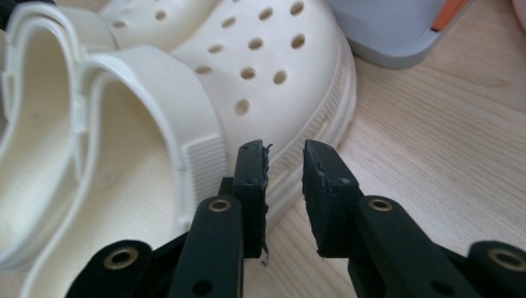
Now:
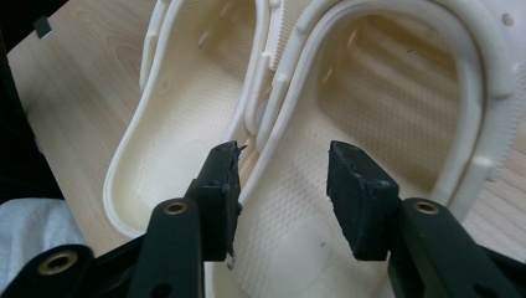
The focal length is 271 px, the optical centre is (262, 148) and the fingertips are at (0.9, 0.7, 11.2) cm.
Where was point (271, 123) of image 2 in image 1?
[81, 166]
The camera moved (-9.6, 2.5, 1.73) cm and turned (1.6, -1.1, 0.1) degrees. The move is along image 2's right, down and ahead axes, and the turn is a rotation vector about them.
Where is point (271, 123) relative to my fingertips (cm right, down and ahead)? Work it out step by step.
Match in image 1: (81, 166)
Lens distortion: small
Corrected for the turn = (81, 166) rotated by (-1.6, 1.1, -0.1) degrees = (88, 174)
Parallax in x = 88 - 271 = -183 px
Pixels from centre = 88 - 262 = -174 px
Depth = (focal length · move right - pixels from centre · move ahead) / parallax = (271 · (-9.6) - (-174) · 1.73) / (-183) = (-2601.6 - (-301.02)) / (-183) = -2300.58 / (-183) = 12.6 cm
Right of the camera = (x - centre x) · depth / focal length = (271 - 262) · 12.6 / 271 = 0.4 cm
Down from the camera = (y - centre y) · depth / focal length = (123 - 148) · 12.6 / 271 = -1.2 cm
Offset = (right, down, depth) - fingertips = (0.4, -1.2, 12.6) - (0.9, 0.7, 11.2) = (-0.5, -1.9, 1.4) cm
If I closed now, would that point be between the fingertips? no
